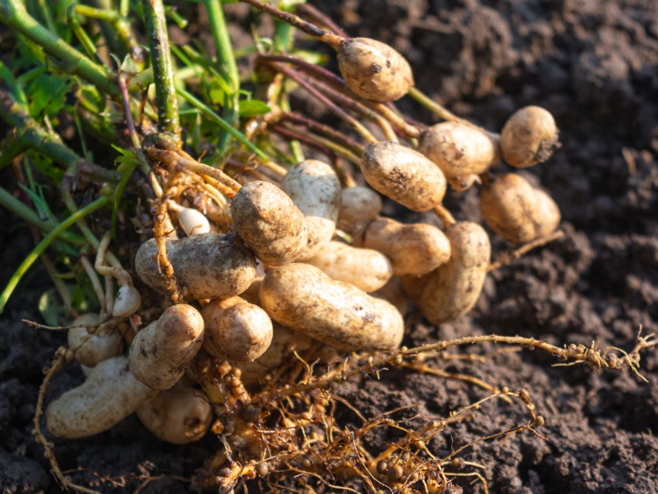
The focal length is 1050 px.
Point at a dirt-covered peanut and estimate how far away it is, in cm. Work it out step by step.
Location: (329, 309)
Edges: (262, 283), (401, 336)
Span in the image = √((401 - 262)² + (336 - 283)²) = 149 px
Physical span ≈ 3.9 cm
Distance = focal length · physical span / span in the image = 1050 · 3.9 / 149 = 27.5 cm
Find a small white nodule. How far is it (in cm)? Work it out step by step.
Location: (190, 219)
Edges: (169, 203), (207, 232)
Span in the image = √((207 - 169)² + (232 - 203)²) = 48 px
Physical span ≈ 1.2 cm
Distance = focal length · physical span / span in the image = 1050 · 1.2 / 48 = 26.2 cm
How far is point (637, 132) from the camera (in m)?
0.379
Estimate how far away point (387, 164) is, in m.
0.282
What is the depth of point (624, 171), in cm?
36.9
